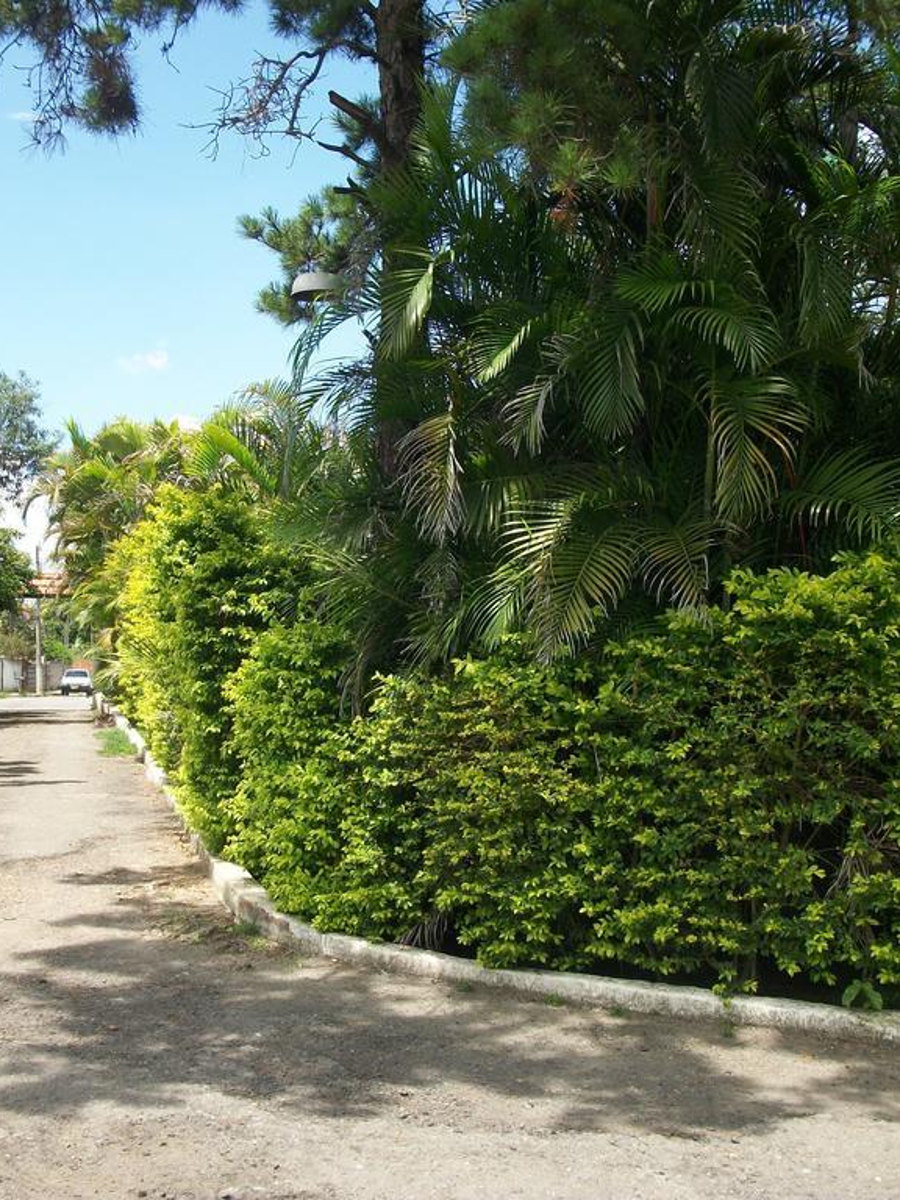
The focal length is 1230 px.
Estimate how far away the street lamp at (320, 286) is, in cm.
807.0
